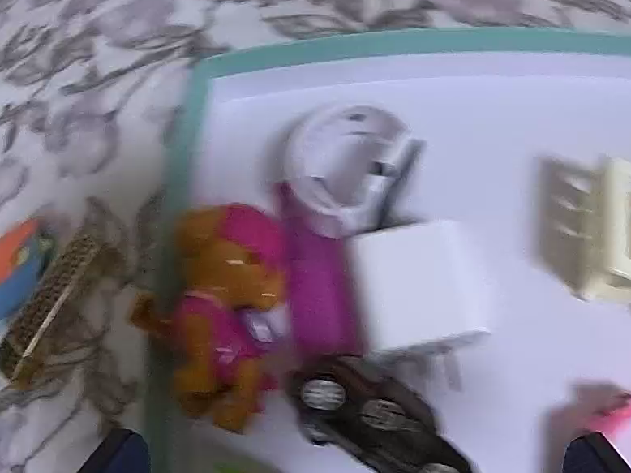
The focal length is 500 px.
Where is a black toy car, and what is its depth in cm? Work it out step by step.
Position in the image: (384, 436)
Edges: (366, 467), (418, 394)
Size in pixels = sqrt((418 - 366)^2 + (467 - 394)^2) = 90 px
Actual size: about 2.8 cm
Distance = focal length * actual size / size in pixels = 500 * 2.8 / 90 = 15.6 cm
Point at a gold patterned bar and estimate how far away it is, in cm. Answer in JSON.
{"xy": [49, 305], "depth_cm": 19.8}
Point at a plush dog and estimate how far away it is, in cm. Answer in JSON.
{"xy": [222, 316], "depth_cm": 16.6}
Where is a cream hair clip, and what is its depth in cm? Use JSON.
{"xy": [620, 234], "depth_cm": 15.9}
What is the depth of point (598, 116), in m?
0.214
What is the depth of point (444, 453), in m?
0.142
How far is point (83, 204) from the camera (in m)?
0.233
